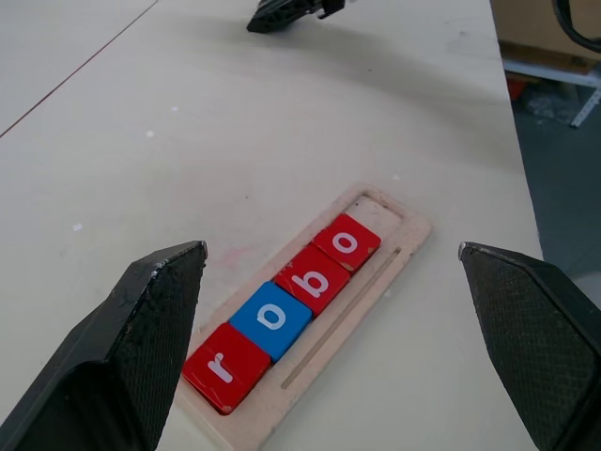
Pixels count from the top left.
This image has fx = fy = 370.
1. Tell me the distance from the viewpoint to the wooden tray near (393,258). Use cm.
Around 21.6 centimetres
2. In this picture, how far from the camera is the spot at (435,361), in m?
Around 0.185 metres
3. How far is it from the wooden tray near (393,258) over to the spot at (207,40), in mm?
Around 278 millimetres
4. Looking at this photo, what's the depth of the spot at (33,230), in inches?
Around 8.3 inches
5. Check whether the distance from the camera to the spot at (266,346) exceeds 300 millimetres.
No
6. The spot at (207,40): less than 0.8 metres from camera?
Yes
